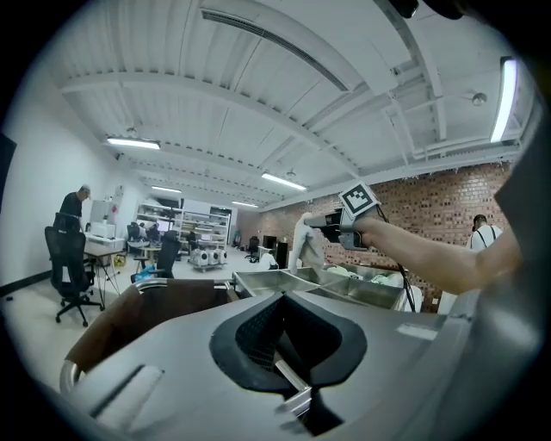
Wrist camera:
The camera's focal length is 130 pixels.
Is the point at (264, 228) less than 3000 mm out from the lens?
no
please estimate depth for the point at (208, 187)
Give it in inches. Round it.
around 166 in
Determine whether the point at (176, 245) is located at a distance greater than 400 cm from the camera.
no
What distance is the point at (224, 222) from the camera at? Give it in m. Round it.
around 4.64 m
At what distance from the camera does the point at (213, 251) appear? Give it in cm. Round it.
around 344 cm
